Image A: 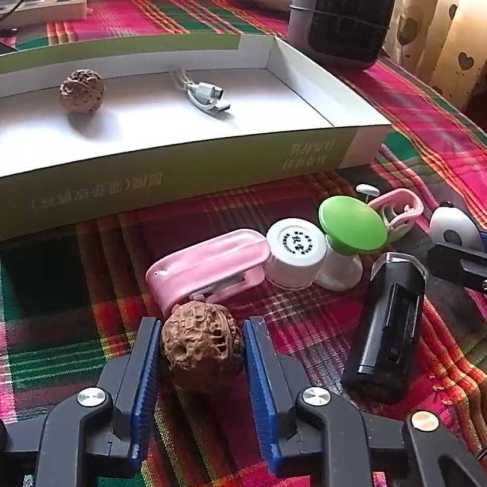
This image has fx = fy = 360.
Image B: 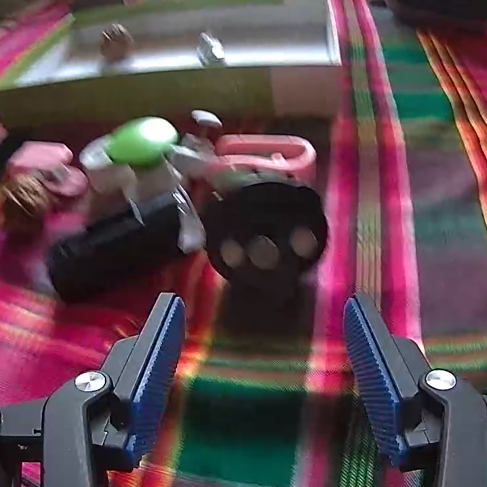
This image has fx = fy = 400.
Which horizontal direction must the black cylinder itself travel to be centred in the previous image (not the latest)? Left
